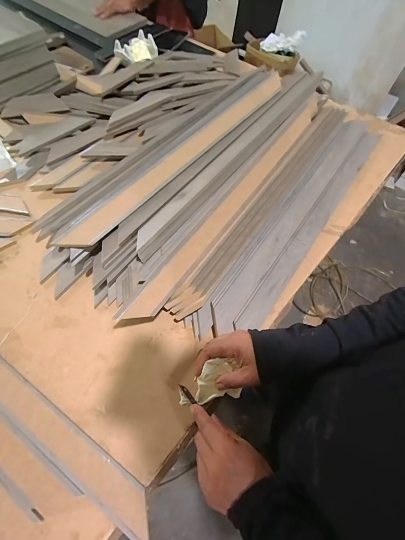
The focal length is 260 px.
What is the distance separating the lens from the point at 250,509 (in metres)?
0.270

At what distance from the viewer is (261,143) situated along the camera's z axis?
0.554 m

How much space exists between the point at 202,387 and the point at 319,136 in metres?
0.588

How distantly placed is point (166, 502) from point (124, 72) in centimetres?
140.3

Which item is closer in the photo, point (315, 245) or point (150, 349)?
point (150, 349)

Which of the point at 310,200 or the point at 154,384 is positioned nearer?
the point at 154,384

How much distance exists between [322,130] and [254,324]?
493 millimetres

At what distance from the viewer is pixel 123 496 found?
321mm

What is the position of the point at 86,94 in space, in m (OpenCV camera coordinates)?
(-0.294, -0.444, 0.658)

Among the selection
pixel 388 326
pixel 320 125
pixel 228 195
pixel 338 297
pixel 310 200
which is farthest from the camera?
pixel 338 297

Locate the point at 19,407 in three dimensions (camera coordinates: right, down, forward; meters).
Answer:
(-0.259, 0.194, 0.365)

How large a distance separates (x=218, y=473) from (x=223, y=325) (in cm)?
18.5

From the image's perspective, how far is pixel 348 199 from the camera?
1.868ft

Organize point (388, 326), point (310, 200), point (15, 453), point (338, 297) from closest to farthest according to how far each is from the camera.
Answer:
point (388, 326), point (15, 453), point (310, 200), point (338, 297)

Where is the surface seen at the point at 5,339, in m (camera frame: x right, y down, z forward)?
(-0.315, 0.112, 0.412)

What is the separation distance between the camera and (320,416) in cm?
28.4

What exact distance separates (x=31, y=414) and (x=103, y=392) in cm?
9.8

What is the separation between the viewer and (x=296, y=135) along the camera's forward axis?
58.8cm

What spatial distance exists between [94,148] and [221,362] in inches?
20.80

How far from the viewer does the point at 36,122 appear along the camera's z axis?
63.7 cm

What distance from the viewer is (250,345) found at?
346 millimetres

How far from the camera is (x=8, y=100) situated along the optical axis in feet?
2.095

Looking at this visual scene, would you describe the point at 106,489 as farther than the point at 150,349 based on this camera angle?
No
